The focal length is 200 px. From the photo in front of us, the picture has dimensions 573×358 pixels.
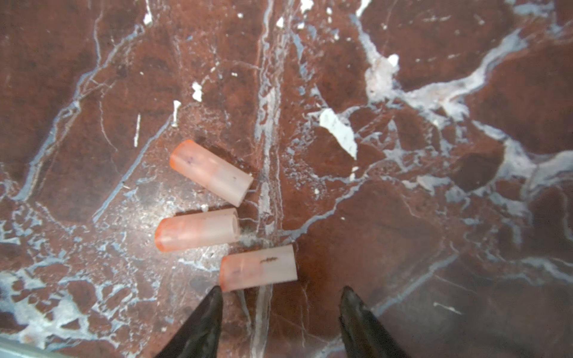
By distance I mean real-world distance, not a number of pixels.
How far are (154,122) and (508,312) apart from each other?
0.682 ft

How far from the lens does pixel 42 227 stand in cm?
10.6

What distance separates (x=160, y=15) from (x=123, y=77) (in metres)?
0.034

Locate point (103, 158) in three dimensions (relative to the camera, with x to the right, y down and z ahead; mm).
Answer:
(-90, -11, 103)

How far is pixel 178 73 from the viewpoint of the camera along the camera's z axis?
0.331ft

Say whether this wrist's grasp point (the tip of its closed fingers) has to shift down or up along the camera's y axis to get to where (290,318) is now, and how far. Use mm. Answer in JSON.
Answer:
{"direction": "down", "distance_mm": 19}

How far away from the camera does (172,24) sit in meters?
0.100

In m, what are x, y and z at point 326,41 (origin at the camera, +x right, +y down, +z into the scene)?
(0.024, -0.065, 0.100)

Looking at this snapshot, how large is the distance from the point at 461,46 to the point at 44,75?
0.684 feet

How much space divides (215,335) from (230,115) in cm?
9.3

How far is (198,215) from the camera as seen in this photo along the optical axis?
0.097 m

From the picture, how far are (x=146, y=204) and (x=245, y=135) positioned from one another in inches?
2.42

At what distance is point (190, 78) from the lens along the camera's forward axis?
3.98 inches

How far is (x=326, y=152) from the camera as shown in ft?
0.337

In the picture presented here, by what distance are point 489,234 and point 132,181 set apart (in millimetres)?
187

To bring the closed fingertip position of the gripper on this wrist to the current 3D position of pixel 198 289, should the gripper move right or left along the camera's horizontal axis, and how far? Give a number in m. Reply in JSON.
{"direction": "left", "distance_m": 0.042}

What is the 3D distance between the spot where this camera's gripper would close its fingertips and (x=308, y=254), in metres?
0.024

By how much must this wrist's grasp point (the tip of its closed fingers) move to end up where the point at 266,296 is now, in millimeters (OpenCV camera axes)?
(-5, 7, 13)

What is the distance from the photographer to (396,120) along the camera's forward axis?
102mm

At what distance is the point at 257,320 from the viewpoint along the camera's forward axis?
108 mm

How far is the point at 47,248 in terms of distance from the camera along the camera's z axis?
106 millimetres

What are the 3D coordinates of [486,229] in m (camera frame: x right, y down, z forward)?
(0.108, 0.024, 0.105)
